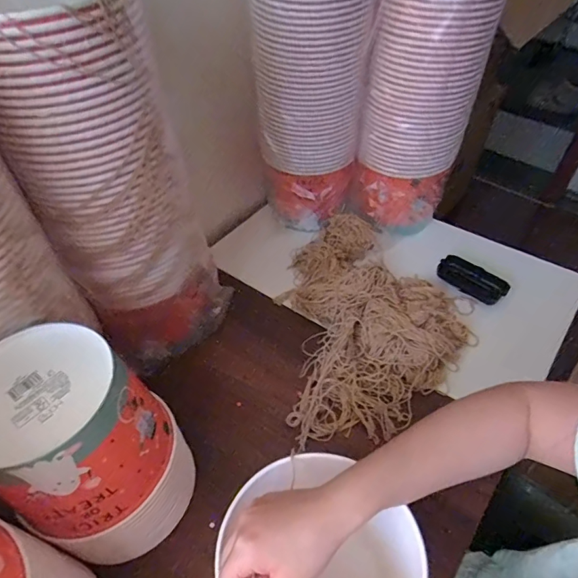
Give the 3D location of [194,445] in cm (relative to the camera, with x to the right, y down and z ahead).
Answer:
(-12.0, 20.1, 53.8)

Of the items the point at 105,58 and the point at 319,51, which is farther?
the point at 319,51

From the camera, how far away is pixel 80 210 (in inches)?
16.50

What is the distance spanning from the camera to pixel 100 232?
44.0cm

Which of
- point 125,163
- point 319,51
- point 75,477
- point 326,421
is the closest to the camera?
point 75,477

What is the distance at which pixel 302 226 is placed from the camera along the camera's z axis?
82.3cm

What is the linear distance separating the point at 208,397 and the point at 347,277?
26.9 centimetres

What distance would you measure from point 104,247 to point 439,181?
1.786 feet

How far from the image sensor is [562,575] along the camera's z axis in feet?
1.091

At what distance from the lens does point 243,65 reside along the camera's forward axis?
2.109 ft

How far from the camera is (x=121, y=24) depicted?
350mm

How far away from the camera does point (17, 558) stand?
30.4cm

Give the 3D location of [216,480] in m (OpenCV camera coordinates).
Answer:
(-0.087, 0.233, 0.508)

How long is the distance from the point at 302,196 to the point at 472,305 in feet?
1.085

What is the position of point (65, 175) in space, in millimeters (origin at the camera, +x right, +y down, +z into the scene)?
(-199, -100, 393)

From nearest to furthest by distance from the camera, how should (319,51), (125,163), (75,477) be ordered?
(75,477) < (125,163) < (319,51)

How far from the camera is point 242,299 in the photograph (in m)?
0.698

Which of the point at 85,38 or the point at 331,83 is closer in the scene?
the point at 85,38

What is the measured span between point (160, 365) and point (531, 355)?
57.1 cm

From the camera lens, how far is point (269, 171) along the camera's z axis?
766 millimetres

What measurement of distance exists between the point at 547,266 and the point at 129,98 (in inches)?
28.09

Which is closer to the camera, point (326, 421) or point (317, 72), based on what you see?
point (326, 421)

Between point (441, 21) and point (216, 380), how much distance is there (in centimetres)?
55.4
